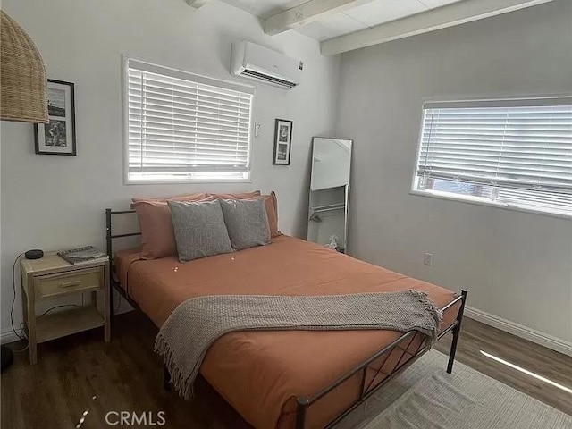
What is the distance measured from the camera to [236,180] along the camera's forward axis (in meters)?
3.33

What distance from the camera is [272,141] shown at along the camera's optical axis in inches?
139

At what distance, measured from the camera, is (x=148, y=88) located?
2.65 metres

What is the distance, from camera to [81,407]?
5.87 ft

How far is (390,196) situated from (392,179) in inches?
7.4

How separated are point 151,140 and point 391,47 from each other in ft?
8.53

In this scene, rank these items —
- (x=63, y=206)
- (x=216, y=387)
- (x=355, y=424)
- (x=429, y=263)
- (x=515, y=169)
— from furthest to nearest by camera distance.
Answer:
(x=429, y=263) > (x=515, y=169) > (x=63, y=206) > (x=355, y=424) > (x=216, y=387)

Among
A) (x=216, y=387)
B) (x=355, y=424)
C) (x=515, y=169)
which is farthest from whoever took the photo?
(x=515, y=169)

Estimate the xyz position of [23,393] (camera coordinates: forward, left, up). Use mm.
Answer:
(1840, 1414, -966)

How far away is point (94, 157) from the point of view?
244cm

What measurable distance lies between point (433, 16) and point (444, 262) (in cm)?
220

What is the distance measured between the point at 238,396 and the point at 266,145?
2.56 metres

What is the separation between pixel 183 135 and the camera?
9.58ft

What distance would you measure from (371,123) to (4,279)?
352 cm

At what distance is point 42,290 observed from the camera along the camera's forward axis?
2025 mm

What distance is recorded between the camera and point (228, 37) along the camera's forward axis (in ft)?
9.82

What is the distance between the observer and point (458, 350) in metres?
2.60

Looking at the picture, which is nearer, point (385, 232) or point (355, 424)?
point (355, 424)

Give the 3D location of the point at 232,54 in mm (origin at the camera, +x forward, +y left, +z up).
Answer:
(3020, 470, 1411)

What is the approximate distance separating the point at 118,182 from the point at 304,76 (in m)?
2.23

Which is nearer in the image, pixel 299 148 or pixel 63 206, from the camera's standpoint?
pixel 63 206

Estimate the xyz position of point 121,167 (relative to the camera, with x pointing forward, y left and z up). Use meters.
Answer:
(2.59, 1.24, 0.36)

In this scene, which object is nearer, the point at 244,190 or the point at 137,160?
the point at 137,160
